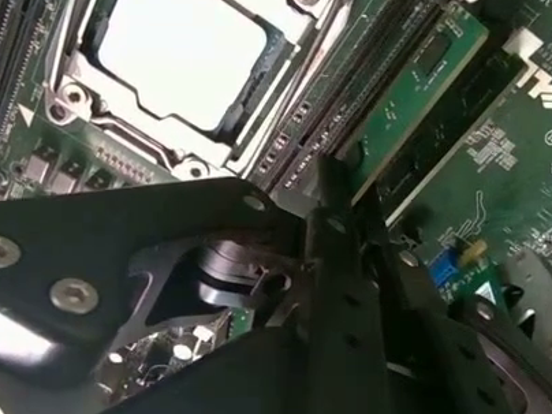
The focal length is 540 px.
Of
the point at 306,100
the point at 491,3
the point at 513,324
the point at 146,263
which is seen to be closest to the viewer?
the point at 146,263

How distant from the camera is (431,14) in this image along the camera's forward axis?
153 millimetres

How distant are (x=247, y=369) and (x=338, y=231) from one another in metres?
0.050

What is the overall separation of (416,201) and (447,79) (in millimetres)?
56

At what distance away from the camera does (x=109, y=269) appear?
0.270 ft

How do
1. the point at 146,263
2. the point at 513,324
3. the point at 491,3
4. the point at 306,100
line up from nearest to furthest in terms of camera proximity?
the point at 146,263
the point at 513,324
the point at 491,3
the point at 306,100

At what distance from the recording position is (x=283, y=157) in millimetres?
183

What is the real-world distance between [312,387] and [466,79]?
0.377ft

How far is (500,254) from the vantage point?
0.618ft

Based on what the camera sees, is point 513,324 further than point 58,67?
No

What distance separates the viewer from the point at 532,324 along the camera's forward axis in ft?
0.461

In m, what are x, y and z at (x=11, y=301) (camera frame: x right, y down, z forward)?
(-0.034, 0.012, 0.070)

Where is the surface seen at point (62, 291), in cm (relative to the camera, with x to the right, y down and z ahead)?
(-2.9, 1.2, 7.5)

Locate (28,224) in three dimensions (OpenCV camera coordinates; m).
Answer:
(-0.037, 0.003, 0.083)

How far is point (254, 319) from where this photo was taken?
0.114 m

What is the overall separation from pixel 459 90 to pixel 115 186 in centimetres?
12.5

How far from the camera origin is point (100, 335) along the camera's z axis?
72 millimetres

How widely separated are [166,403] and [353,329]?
0.107 ft

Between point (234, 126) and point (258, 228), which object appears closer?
point (258, 228)

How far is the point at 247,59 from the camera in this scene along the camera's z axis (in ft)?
0.537

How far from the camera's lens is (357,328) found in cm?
8.8

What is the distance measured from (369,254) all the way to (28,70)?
0.132 metres

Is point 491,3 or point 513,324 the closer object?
point 513,324
